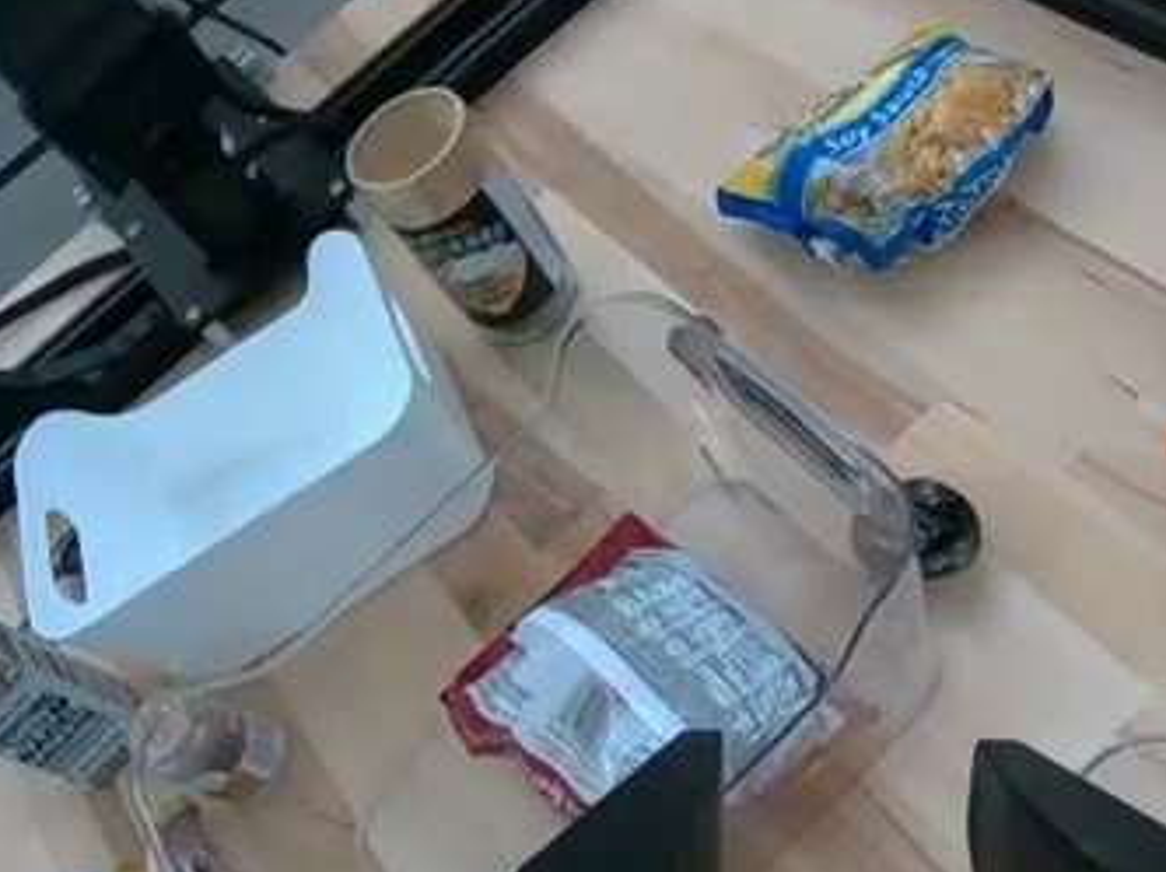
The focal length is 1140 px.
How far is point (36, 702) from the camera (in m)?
0.485
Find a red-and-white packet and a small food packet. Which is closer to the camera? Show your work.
Red-and-white packet: at (642, 656), depth ≈ 40.3 cm
Small food packet: at (880, 169), depth ≈ 48.1 cm
Comparison: 40.3 < 48.1
Closer: red-and-white packet
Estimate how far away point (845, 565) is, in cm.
45.6
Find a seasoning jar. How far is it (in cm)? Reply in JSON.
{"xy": [1, 691], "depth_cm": 47.2}
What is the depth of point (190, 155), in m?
0.604
